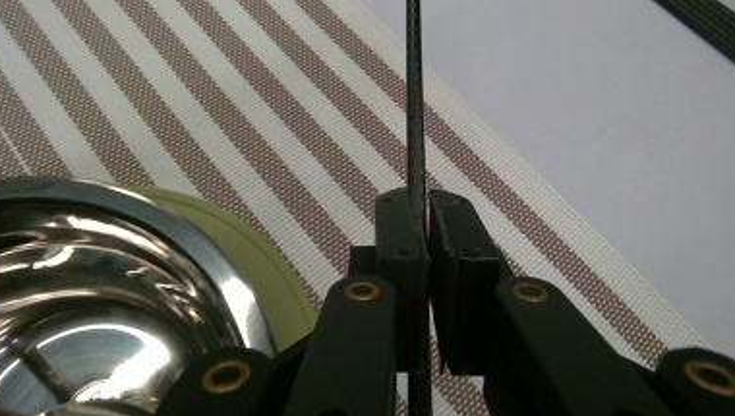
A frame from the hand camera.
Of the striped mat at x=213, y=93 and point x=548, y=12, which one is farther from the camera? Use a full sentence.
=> Comparing how far point x=548, y=12 and the striped mat at x=213, y=93 are from the camera, the farther is point x=548, y=12.
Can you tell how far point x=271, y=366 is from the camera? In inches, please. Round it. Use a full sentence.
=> Point x=271, y=366 is at a depth of 2in.
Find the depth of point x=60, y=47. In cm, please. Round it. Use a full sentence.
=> Measured from the camera, point x=60, y=47 is 19cm away.
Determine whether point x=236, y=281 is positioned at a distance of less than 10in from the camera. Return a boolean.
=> True
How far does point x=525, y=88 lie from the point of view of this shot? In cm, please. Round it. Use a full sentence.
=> The z-distance from the camera to point x=525, y=88 is 20cm.
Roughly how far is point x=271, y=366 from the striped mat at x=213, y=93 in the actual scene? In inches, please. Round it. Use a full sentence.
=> The distance of point x=271, y=366 from the striped mat at x=213, y=93 is about 6in.
